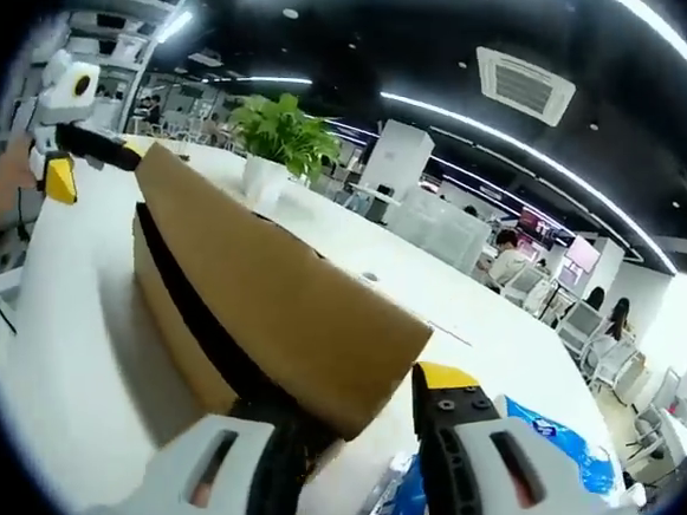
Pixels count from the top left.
The estimated depth of the spot at (518, 260) from the camera is 6.5 feet.
Checking the spot at (387, 76) against the spot at (168, 123), the farther from the camera turns out to be the spot at (168, 123).
The range from the camera to the spot at (509, 341) is 1.6 feet.
The spot at (401, 97) is at a depth of 11.2 feet.
Between the spot at (355, 247) and the spot at (402, 182), the one that comes first in depth is the spot at (355, 247).
The distance separating the spot at (518, 260) and the spot at (509, 341) is roughly 6.6 feet.
Measured point to point, the spot at (387, 76) and the spot at (355, 247) are 11.4 feet apart.
